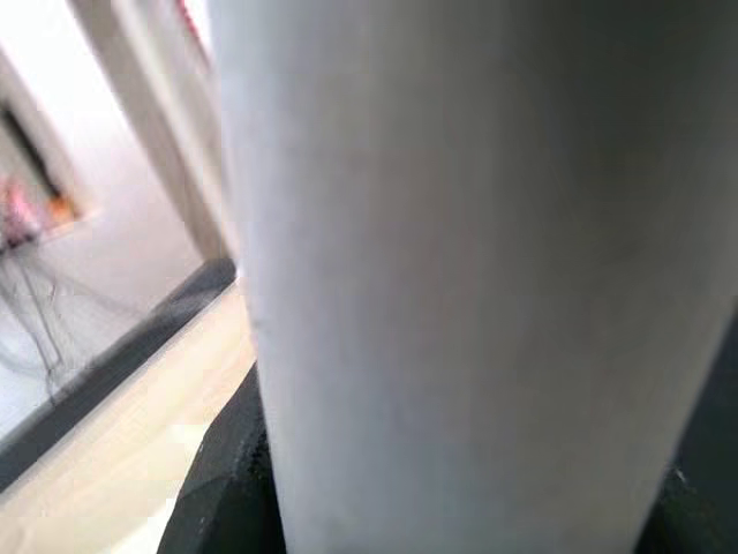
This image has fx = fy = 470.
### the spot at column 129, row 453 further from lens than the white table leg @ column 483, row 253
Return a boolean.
True

